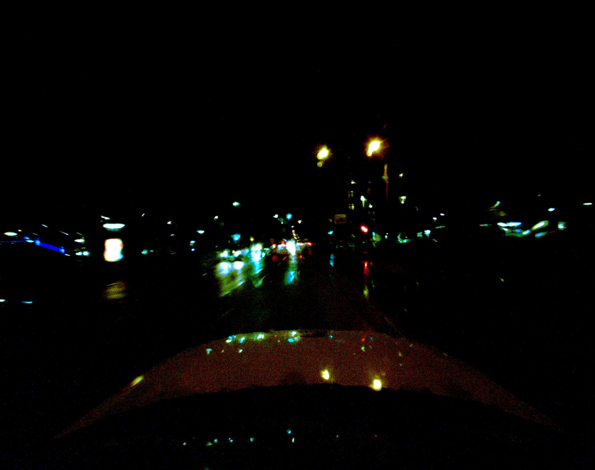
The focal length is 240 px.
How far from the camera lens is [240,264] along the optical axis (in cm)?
2337

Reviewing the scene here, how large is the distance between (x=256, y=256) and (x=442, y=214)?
53.1 m

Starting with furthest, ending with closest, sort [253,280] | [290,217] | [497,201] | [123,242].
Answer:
1. [497,201]
2. [290,217]
3. [123,242]
4. [253,280]

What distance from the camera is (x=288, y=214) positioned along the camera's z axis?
3823 cm

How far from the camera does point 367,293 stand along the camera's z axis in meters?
6.46

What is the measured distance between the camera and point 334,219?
29357 mm

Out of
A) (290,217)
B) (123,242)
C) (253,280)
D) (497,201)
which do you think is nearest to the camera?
(253,280)

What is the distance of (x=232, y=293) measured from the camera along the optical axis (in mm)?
6994

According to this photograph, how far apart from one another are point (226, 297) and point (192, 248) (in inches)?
1435

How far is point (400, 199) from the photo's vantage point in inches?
2381

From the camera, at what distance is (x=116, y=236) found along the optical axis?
1967 centimetres

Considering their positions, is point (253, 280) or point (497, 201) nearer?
point (253, 280)

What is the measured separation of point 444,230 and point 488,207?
15891mm

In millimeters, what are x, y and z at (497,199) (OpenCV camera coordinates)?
(46867, -8163, 54902)

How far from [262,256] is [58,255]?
63.7ft

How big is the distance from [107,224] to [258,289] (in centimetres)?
2212

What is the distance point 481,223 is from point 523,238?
25734 mm

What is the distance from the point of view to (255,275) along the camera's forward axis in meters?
10.6

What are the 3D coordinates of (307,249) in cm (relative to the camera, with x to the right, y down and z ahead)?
(163, 239, 3894)

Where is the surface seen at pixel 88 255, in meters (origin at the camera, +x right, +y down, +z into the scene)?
(-32.04, 3.15, 37.67)

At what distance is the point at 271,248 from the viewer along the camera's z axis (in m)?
27.6
